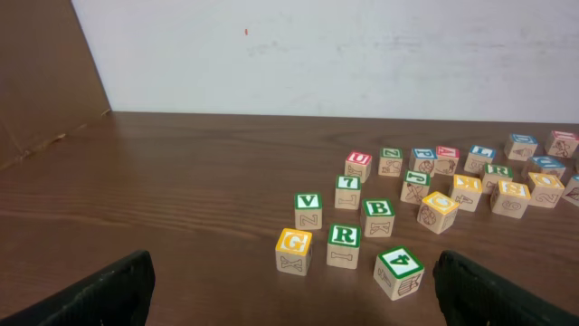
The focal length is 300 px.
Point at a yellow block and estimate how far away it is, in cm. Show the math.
Pixel: (294, 240)
Opposite edges: (279, 238), (309, 244)
Size in pixels = √((309 − 279)² + (244 − 238)²) = 31 px
Real size ≈ 3.0 cm
Depth = focal length × real size / size in pixels = 300 × 3.0 / 31 = 29.0 cm
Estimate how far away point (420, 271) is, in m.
0.251
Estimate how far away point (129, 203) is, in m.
0.393
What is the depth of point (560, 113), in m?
0.548
